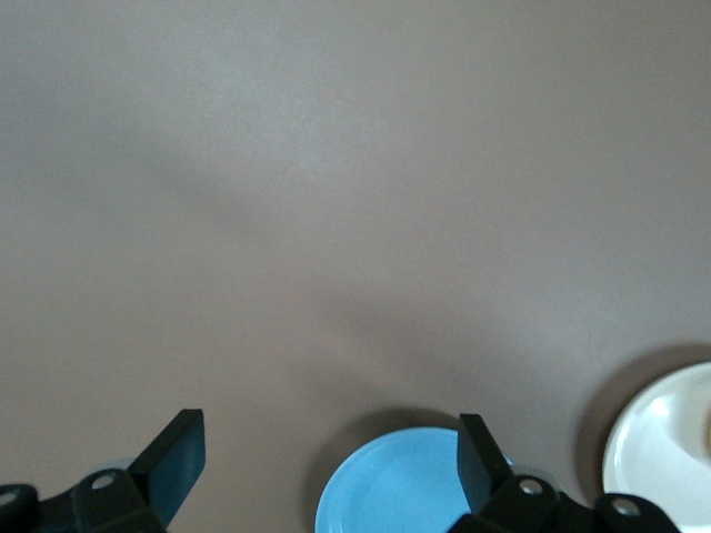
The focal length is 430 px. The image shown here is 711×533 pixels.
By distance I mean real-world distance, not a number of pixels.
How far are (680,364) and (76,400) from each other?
0.555m

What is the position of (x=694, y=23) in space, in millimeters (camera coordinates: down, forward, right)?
(-201, 348, 272)

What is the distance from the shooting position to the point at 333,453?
0.401 metres

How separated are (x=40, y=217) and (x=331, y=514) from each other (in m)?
0.376

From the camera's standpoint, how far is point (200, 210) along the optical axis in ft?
1.231

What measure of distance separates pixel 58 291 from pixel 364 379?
29.0 cm

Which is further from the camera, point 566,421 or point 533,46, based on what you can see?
point 566,421

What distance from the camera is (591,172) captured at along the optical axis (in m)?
0.364

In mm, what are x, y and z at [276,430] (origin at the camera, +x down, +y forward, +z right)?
(148, 399, -77)

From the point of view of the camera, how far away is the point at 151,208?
1.234 ft

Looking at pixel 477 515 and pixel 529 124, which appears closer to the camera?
pixel 477 515

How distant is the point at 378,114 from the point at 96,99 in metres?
0.242

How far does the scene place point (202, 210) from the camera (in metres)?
0.375

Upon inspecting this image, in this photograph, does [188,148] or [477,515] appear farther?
[188,148]

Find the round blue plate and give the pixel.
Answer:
(389, 489)

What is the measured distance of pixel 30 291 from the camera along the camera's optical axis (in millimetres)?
388

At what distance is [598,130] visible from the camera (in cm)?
36.0

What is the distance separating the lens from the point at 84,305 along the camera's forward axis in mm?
389
